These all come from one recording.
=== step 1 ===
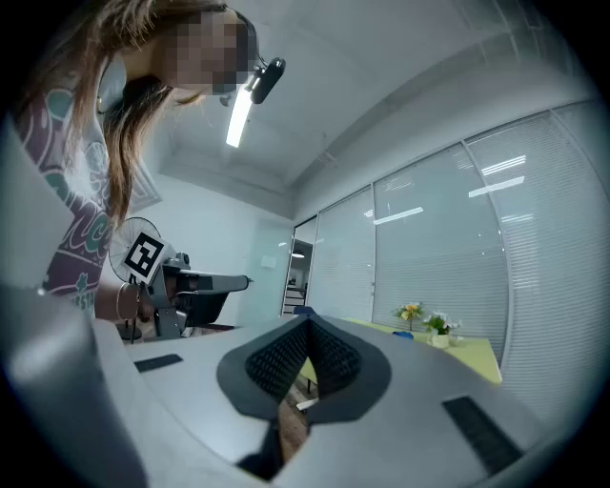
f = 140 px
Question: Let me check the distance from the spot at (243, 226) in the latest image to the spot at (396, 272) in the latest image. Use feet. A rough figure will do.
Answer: 9 feet

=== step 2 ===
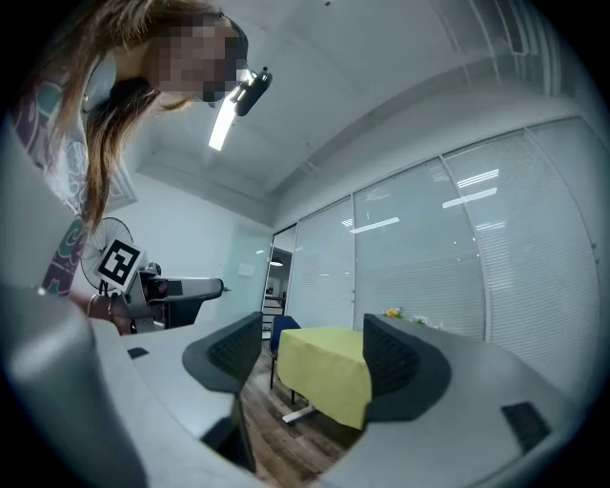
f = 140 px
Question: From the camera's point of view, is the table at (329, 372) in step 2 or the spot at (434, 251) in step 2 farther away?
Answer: the spot at (434, 251) in step 2

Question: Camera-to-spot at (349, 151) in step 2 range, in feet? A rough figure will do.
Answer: 7 feet

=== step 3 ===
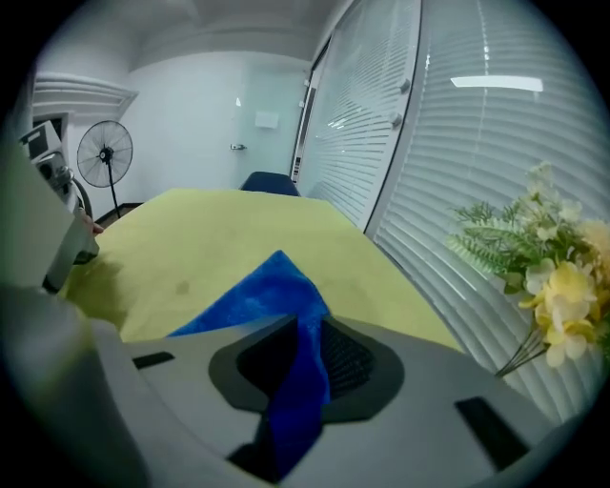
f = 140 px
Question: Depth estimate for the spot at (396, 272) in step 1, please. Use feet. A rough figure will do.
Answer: 4 feet

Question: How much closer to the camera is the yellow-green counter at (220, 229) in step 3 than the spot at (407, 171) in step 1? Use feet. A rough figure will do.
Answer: 3 feet

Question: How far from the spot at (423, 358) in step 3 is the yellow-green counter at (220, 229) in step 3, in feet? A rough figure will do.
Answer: 1 foot

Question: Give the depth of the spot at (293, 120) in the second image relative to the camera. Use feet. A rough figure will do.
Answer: 6 feet

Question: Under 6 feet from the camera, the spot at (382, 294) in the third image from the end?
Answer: yes

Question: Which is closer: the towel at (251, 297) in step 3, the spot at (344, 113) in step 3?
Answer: the towel at (251, 297) in step 3

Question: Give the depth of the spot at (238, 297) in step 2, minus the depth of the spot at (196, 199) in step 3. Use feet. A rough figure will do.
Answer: 7 feet

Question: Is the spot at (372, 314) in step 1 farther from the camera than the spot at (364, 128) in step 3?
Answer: yes

